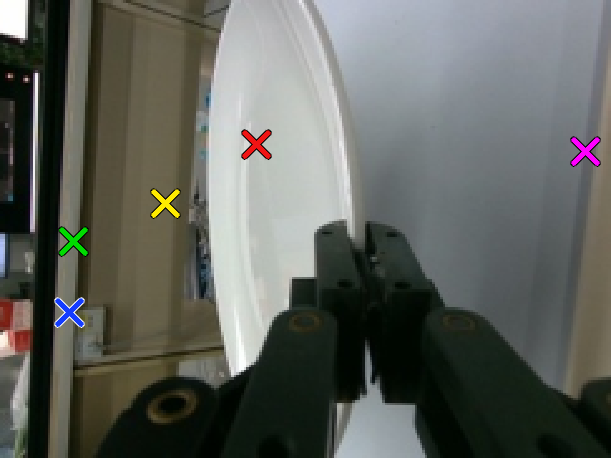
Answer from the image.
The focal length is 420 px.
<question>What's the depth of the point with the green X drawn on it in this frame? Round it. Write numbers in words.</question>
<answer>one hundred twenty-seven centimetres</answer>
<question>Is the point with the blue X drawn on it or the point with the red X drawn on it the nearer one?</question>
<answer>the point with the red X drawn on it</answer>
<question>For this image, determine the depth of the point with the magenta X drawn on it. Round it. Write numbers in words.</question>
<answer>fifteen centimetres</answer>
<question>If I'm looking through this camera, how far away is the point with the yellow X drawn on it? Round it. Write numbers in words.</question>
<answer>one hundred forty-seven centimetres</answer>
